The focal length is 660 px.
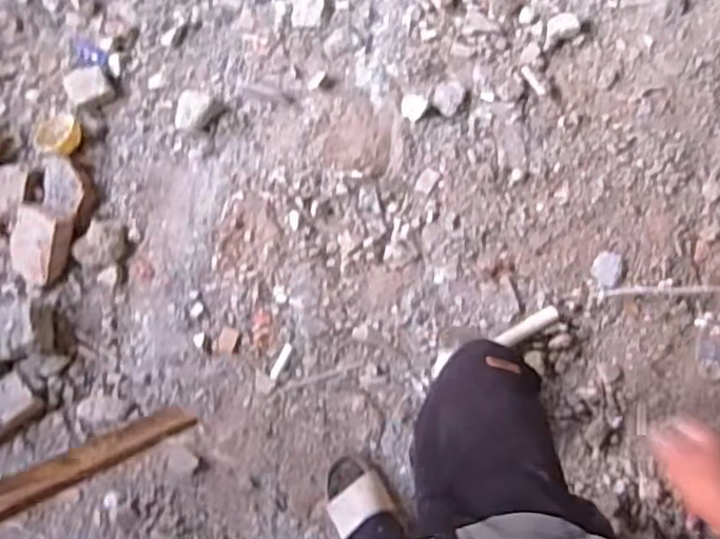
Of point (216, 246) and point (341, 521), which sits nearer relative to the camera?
point (341, 521)

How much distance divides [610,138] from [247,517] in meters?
1.06

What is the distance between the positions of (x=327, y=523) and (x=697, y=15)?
1345 millimetres

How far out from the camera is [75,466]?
483mm

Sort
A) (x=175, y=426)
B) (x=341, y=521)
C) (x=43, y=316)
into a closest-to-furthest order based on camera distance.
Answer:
(x=175, y=426)
(x=341, y=521)
(x=43, y=316)

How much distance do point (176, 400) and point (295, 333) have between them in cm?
25.4

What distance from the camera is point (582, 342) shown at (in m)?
1.29

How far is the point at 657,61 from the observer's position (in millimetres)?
1389

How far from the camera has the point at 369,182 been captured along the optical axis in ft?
4.46

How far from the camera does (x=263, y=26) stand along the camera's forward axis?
4.715 ft

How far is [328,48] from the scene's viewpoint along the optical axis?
4.637 ft

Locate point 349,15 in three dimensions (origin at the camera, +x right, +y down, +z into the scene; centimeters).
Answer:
(-0.9, -52.9, 142.6)

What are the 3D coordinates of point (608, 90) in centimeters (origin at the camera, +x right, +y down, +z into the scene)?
(54.9, -39.4, 138.4)

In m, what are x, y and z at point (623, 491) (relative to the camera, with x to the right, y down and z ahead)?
(0.524, 0.442, 1.221)

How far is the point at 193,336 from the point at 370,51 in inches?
26.68

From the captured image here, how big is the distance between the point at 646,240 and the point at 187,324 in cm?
94.8

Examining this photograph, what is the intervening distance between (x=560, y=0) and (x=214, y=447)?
3.877 ft

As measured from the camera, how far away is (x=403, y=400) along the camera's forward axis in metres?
1.30

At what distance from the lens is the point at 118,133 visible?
4.648 ft

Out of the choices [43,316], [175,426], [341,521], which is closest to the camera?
[175,426]

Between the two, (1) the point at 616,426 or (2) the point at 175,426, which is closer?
(2) the point at 175,426

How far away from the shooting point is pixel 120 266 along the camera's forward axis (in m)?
1.38
